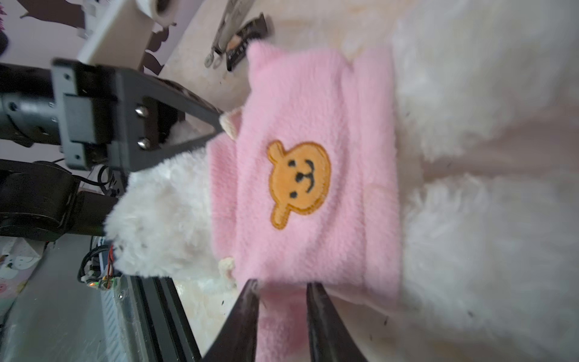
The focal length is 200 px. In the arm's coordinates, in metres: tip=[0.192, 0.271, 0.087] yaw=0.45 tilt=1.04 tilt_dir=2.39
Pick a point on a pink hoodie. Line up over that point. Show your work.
Pink hoodie: at (306, 221)
Spot straight below the gripper: (278, 287)
Gap right in the picture ≈ 0.018 m
Gap up in the picture ≈ 0.026 m
Picture right, in the arm's axes = (cos(yaw), sin(yaw)) = (cos(0.45), sin(0.45)) = (0.900, 0.435)
Picture up, in the arm's axes = (-sin(yaw), cos(yaw)) = (-0.435, 0.900)
Move = gap right * picture right + gap up * picture up = 0.018 * (0.900, 0.435) + 0.026 * (-0.435, 0.900) = (0.005, 0.031) m
New position = tip + move = (0.192, 0.271) + (0.005, 0.031) = (0.197, 0.302) m
Length of the move = sqrt(0.005^2 + 0.031^2) = 0.031 m
Lined up already (within 0.02 m)? 0.031 >= 0.02, so no
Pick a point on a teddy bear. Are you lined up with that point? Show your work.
Teddy bear: at (497, 44)
Spot straight below the gripper: (278, 287)
Gap right in the picture ≈ 0.094 m
Gap up in the picture ≈ 0.063 m
Picture right, in the arm's axes = (cos(yaw), sin(yaw)) = (cos(0.45), sin(0.45)) = (0.900, 0.435)
Picture up, in the arm's axes = (-sin(yaw), cos(yaw)) = (-0.435, 0.900)
Move = gap right * picture right + gap up * picture up = 0.094 * (0.900, 0.435) + 0.063 * (-0.435, 0.900) = (0.057, 0.098) m
New position = tip + move = (0.192, 0.271) + (0.057, 0.098) = (0.249, 0.369) m
Length of the move = sqrt(0.057^2 + 0.098^2) = 0.113 m
Lined up (within 0.02 m)? 0.113 >= 0.02, so no
